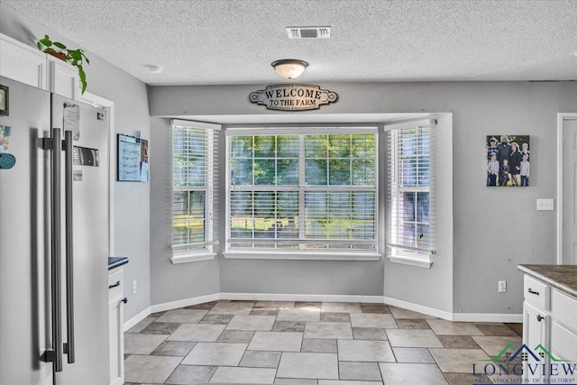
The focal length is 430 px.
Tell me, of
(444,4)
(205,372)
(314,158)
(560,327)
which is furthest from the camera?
(314,158)

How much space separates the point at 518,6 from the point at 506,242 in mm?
2595

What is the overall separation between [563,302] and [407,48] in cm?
216

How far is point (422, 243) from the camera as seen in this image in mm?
4684

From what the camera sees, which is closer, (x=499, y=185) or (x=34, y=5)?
(x=34, y=5)

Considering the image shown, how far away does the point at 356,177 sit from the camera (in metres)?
5.10

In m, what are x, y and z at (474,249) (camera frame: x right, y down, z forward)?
(1.93, 0.59, 4.42)

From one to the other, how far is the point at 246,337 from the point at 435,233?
2.25 metres

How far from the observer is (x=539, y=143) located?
435cm

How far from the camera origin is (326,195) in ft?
16.9

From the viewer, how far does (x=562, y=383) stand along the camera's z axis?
2.08m

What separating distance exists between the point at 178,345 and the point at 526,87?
421 centimetres

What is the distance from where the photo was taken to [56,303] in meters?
1.80

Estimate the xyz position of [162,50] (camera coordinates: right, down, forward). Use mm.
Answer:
(-1023, -1152, 3477)

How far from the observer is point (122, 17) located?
2785 millimetres

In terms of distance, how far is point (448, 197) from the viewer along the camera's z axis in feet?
14.5

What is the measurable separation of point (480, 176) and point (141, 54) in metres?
3.46

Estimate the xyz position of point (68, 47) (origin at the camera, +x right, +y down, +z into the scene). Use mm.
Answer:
(-1678, -1105, 3252)

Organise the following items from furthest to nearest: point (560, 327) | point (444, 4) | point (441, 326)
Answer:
1. point (441, 326)
2. point (444, 4)
3. point (560, 327)

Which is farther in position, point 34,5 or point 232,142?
point 232,142

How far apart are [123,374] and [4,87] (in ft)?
6.72

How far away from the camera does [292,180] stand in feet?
17.0

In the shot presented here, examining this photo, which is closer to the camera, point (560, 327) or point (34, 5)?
point (560, 327)
